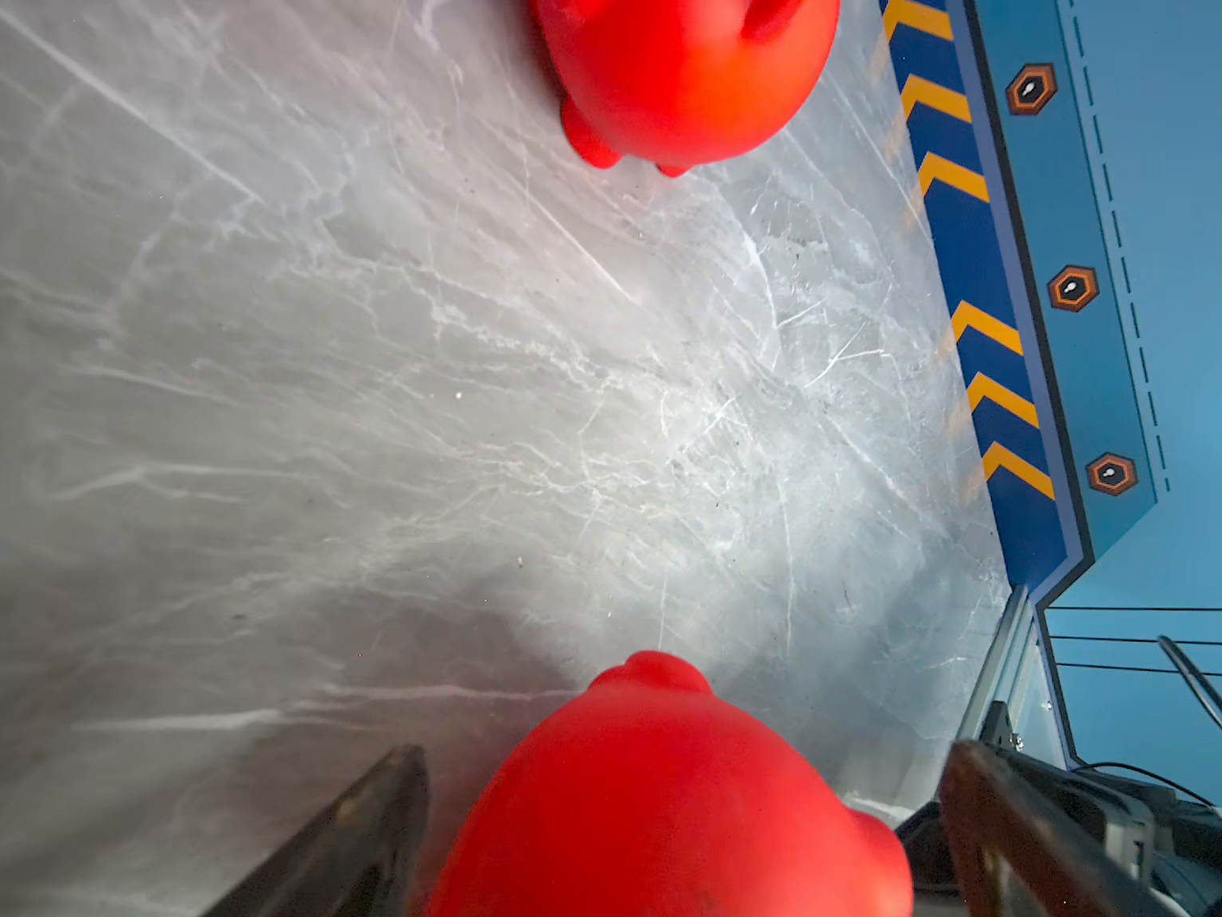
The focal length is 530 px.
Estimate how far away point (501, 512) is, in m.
0.17
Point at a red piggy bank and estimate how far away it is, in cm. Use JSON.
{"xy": [688, 77], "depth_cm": 16.9}
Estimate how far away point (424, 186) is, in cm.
16.7
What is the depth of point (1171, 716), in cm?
62.9
